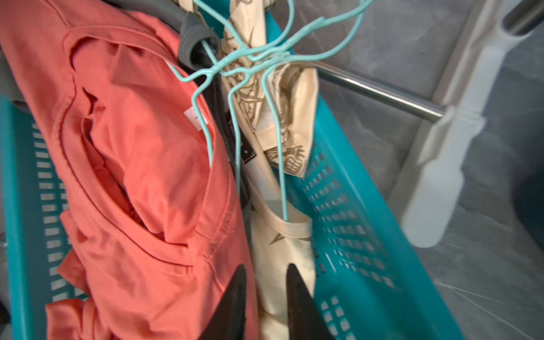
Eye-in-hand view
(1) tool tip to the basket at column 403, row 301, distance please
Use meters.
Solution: 0.088m
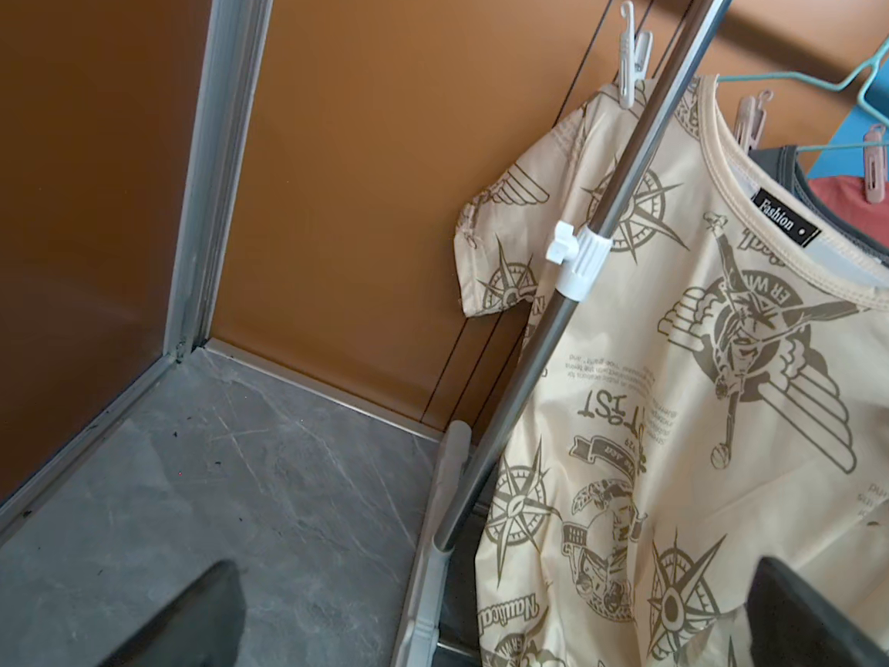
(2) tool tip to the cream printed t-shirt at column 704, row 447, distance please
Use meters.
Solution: 0.366m
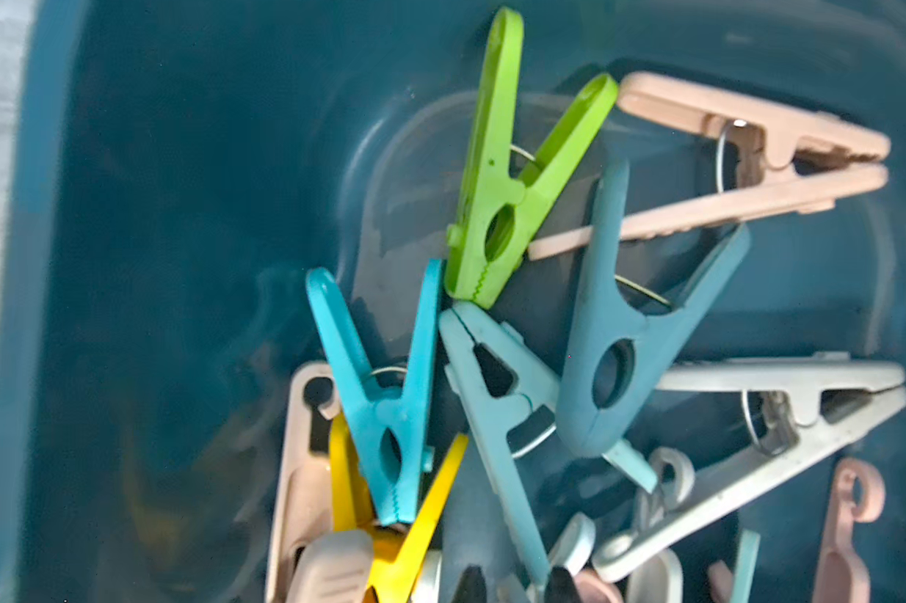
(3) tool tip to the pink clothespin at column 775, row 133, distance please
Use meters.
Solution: 0.102m
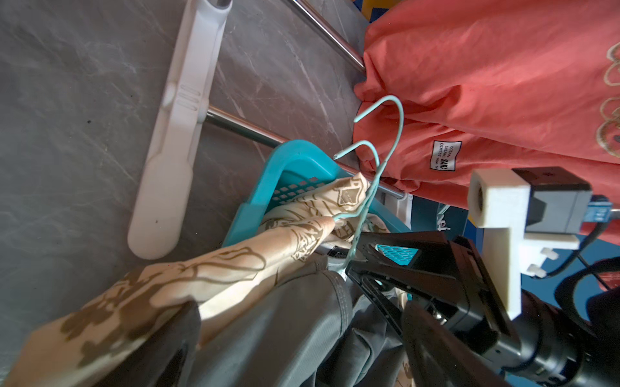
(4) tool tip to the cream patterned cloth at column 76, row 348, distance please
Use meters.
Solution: 0.077m
